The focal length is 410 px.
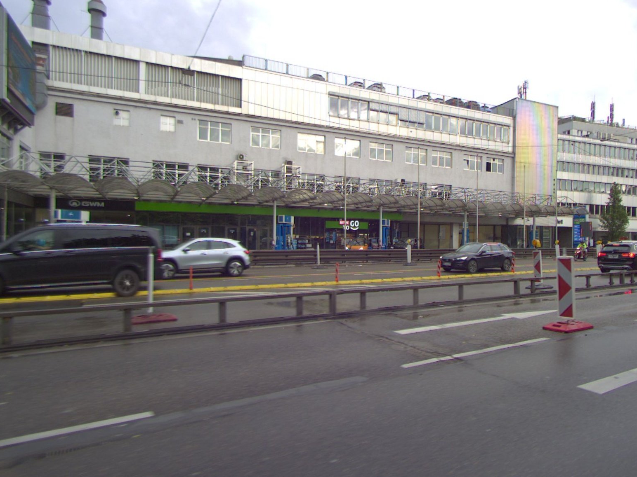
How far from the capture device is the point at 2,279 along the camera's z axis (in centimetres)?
1088

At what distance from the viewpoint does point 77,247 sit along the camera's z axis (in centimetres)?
1154

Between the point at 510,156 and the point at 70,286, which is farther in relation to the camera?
the point at 510,156

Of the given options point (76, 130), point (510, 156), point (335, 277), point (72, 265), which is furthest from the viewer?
point (510, 156)

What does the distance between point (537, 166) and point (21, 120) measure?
2163 inches

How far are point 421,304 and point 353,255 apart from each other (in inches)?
705

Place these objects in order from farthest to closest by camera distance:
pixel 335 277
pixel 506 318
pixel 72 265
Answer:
pixel 335 277
pixel 72 265
pixel 506 318

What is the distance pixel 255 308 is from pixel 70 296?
5.15 metres

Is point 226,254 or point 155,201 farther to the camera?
point 155,201

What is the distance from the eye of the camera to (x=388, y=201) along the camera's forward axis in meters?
33.7

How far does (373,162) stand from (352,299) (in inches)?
1378

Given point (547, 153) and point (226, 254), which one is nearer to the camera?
point (226, 254)

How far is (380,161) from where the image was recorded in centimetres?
4408

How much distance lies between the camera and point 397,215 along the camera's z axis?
44.4 m

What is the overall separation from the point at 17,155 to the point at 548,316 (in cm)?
3334

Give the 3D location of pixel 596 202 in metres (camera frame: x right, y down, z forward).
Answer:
(45.48, -5.70, 64.41)

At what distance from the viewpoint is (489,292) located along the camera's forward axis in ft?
36.0

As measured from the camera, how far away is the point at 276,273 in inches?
690

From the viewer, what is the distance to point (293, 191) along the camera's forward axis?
33040 millimetres

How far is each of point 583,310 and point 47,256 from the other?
12678 mm

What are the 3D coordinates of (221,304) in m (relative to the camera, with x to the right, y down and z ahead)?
(-1.71, 1.13, 7.28)

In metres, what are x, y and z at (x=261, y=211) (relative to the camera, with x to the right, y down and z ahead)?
(-5.31, -2.45, 38.63)

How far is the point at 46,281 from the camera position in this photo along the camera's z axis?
1118cm
